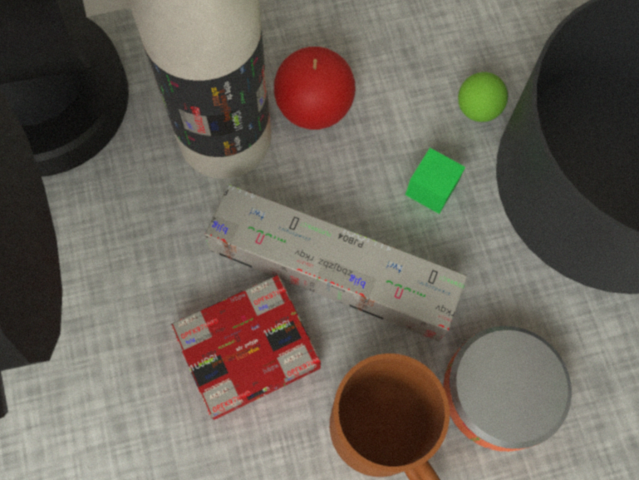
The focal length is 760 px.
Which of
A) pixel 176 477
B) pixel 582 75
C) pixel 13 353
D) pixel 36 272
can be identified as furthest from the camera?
pixel 582 75

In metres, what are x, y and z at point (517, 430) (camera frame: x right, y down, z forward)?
(0.134, 0.129, 0.517)

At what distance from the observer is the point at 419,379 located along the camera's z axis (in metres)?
0.502

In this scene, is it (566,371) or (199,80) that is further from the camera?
(566,371)

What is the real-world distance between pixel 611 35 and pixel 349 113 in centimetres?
21.2

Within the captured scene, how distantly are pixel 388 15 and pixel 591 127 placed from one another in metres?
0.197

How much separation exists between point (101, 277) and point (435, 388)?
0.270 m

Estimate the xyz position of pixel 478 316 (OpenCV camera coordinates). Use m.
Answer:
(0.120, 0.058, 0.578)

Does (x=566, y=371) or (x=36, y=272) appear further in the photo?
(x=566, y=371)

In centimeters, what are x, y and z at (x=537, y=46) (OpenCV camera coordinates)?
(18.8, -16.7, 65.8)

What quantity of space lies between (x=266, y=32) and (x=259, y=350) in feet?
0.930

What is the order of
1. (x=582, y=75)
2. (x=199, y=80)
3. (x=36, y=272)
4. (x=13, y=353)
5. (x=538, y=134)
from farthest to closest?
(x=582, y=75) > (x=538, y=134) > (x=199, y=80) > (x=36, y=272) > (x=13, y=353)

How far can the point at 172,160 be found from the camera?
617mm

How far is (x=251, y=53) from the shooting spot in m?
0.475

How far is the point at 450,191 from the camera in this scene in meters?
0.578

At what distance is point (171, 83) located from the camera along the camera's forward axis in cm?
48.3

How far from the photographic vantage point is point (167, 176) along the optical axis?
0.612m

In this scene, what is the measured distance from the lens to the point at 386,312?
1.813 ft

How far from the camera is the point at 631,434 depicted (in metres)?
0.551

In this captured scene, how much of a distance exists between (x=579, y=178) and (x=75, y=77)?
40.5 cm

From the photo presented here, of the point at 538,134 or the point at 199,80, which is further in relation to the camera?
the point at 538,134

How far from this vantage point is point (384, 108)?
0.635m

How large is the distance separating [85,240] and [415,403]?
0.282 metres
